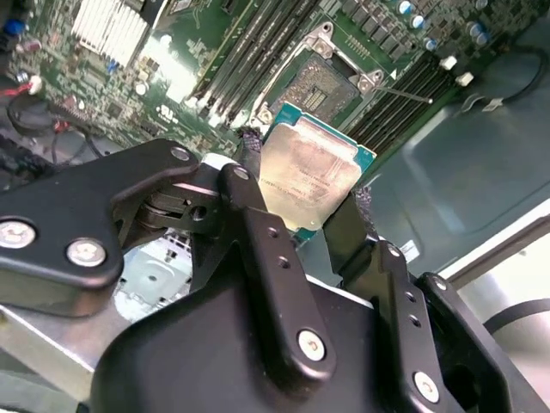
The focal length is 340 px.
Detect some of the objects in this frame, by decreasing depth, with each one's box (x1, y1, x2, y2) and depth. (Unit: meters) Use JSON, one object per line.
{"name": "black cable", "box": [484, 298, 550, 335], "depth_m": 0.318}
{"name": "black cable", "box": [6, 93, 54, 138], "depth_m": 0.294}
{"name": "green motherboard", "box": [10, 0, 549, 155], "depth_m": 0.278}
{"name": "black RAM slot", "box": [226, 0, 321, 120], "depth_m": 0.260}
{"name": "black RAM slot", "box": [194, 0, 281, 97], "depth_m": 0.258}
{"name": "silver heat sink", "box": [71, 0, 148, 67], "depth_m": 0.253}
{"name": "black RAM slot", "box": [213, 2, 300, 114], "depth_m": 0.249}

